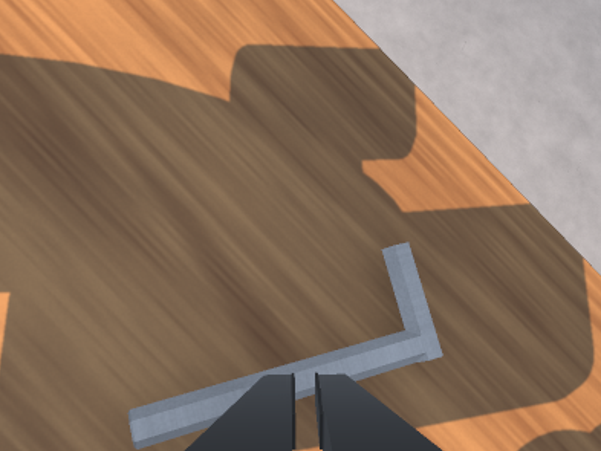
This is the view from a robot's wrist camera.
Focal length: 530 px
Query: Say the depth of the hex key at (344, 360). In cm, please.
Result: 14.4 cm
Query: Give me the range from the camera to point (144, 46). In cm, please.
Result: 15.8 cm
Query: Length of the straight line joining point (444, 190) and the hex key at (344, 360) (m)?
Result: 0.069 m
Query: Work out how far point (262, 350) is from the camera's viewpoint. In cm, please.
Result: 14.6 cm
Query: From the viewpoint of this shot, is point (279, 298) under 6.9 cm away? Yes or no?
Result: No
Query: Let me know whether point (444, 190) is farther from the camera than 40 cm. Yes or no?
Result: No
